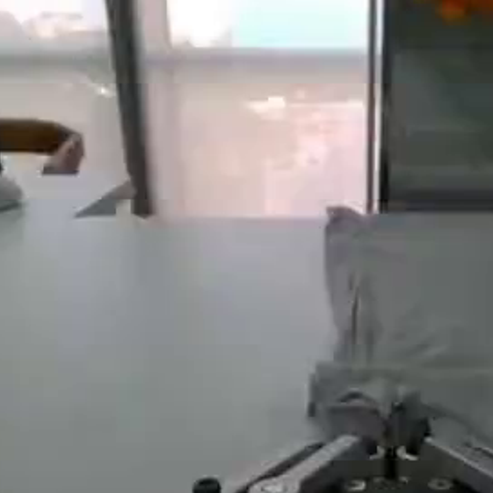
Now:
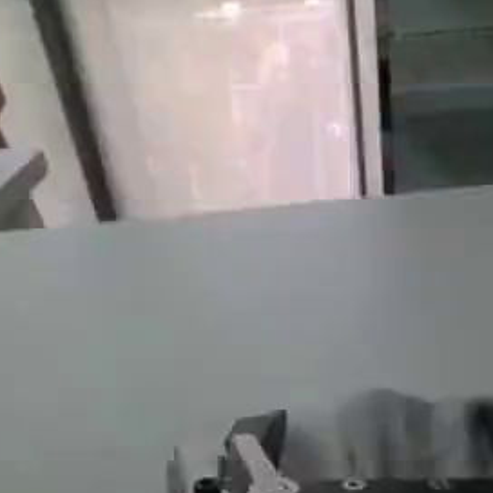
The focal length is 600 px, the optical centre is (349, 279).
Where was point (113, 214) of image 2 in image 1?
hidden
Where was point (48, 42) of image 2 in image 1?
[124, 112]
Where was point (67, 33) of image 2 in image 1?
[141, 107]
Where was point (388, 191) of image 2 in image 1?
hidden
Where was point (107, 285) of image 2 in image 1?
[181, 243]
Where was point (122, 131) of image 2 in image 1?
[172, 190]
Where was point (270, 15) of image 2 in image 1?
[308, 108]
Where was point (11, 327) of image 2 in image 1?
[125, 255]
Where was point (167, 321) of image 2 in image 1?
[216, 259]
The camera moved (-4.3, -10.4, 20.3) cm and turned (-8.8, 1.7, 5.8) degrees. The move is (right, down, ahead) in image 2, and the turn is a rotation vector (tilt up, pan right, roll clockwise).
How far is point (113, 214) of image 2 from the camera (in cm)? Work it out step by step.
Match in image 1: hidden, so can't triangulate
Depth by eye ≈ 163.0 cm
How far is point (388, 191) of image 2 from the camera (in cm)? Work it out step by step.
Match in image 1: hidden, so can't triangulate
Depth by eye ≈ 87.5 cm
